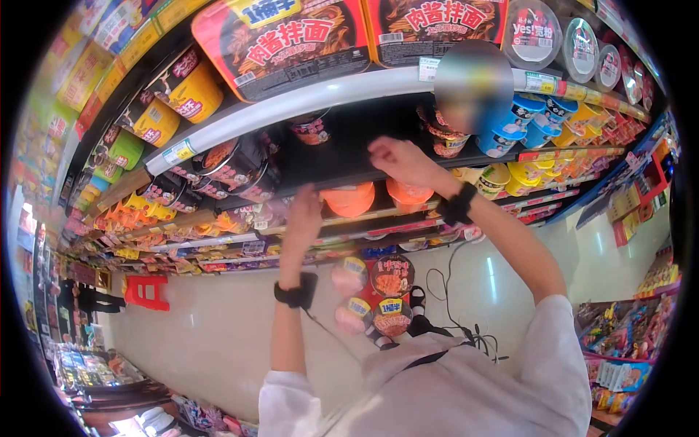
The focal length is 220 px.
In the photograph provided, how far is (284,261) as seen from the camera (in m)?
0.344

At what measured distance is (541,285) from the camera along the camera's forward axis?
0.228 metres

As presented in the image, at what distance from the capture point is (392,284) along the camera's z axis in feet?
2.268

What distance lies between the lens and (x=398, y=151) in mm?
359

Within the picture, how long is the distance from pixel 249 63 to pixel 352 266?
0.733 m

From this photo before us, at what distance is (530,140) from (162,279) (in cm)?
295.5

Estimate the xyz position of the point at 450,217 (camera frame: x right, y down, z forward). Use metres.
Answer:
(0.159, 0.006, 0.317)

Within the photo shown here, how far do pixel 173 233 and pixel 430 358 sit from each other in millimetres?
1063

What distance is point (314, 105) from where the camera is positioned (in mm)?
309

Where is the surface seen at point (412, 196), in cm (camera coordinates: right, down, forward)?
(18.3, -4.8, 60.5)

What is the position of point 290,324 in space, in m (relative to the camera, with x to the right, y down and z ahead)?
(-0.095, 0.186, 0.336)

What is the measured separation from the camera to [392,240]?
117.2cm

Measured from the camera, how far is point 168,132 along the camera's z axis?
0.324m

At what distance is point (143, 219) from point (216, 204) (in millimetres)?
399

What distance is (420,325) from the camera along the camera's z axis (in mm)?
1129

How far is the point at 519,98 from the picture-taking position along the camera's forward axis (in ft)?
0.960
